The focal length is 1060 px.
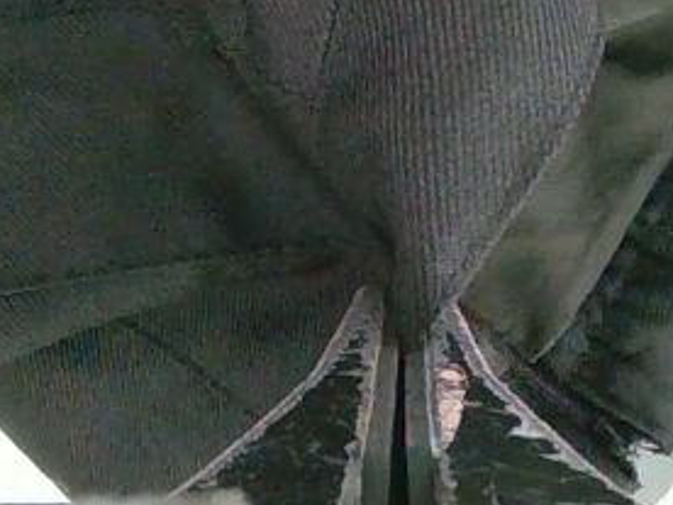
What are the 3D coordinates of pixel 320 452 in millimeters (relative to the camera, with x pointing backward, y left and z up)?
(-90, 1, -17)

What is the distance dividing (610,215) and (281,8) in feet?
0.543

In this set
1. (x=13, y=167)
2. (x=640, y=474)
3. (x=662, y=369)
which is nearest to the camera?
(x=13, y=167)

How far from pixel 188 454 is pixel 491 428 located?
0.132 m

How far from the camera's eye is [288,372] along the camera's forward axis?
21.2cm

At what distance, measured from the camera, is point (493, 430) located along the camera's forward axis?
0.307ft

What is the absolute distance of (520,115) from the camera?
0.449ft

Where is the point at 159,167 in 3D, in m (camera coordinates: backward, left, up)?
(-0.205, 0.033, 0.017)

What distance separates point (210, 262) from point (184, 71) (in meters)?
0.038

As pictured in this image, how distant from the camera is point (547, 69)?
0.137m

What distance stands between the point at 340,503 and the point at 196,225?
5.31 inches

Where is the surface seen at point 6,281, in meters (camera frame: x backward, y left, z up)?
(-0.206, 0.062, -0.005)

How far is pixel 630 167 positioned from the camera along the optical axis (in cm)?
29.2

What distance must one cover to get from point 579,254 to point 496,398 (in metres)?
0.208

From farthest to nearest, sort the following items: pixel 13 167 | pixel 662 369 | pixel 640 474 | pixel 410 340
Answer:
1. pixel 640 474
2. pixel 662 369
3. pixel 13 167
4. pixel 410 340

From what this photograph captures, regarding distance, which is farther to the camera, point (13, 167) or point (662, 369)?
point (662, 369)

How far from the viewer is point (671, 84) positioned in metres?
0.281

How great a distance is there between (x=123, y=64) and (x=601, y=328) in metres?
0.176

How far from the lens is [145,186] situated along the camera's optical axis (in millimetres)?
206

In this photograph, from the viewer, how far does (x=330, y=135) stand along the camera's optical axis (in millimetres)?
152

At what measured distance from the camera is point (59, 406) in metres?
0.221

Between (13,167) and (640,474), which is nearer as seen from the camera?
(13,167)

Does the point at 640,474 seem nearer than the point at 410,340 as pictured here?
No
